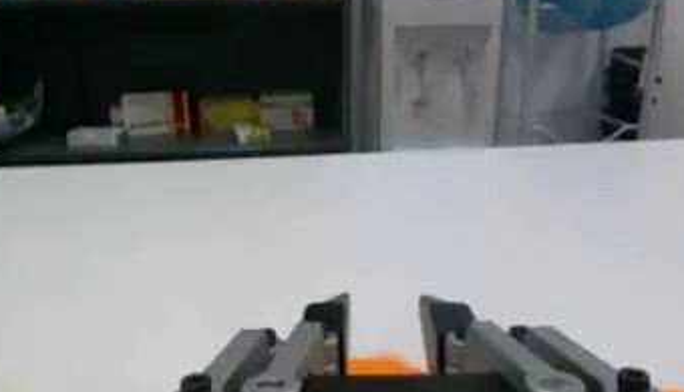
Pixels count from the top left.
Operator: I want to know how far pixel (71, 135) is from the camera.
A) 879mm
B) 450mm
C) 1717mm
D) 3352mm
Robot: C)
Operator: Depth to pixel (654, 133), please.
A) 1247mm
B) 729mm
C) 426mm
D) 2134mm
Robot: D)
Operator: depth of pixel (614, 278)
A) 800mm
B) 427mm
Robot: B)
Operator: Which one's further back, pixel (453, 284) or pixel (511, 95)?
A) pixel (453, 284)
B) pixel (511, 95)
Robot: B)
